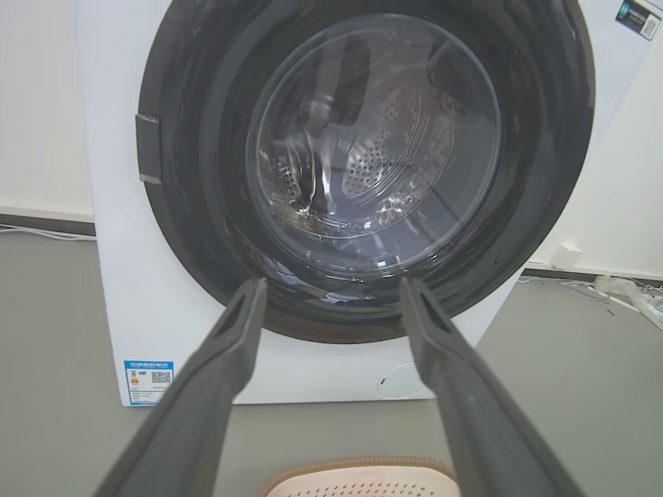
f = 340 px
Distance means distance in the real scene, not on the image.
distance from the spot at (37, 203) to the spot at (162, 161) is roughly 0.953 m
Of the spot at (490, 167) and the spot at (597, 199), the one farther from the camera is the spot at (597, 199).
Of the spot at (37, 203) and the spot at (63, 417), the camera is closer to the spot at (63, 417).
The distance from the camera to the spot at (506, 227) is 0.431 m.
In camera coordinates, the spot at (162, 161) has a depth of 0.314 m.
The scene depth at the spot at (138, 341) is 0.458 m.
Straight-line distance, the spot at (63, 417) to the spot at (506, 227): 0.710 m.
